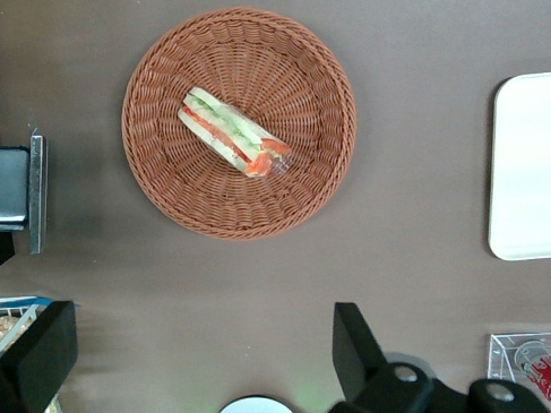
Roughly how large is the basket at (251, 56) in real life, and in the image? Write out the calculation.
Real size ≈ 29.1 cm
Edge pixels: (122, 123), (355, 123)
Size in the image = 355 - 122 = 233 px
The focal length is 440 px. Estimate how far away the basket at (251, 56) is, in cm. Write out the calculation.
Depth = focal length × real size / size in the image = 440 × 29.1 / 233 = 55.0 cm
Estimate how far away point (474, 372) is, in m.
0.691
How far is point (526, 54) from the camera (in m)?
0.570
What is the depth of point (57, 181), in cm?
63.2
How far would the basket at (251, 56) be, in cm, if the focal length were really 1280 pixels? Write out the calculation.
Depth = focal length × real size / size in the image = 1280 × 29.1 / 233 = 159.9 cm
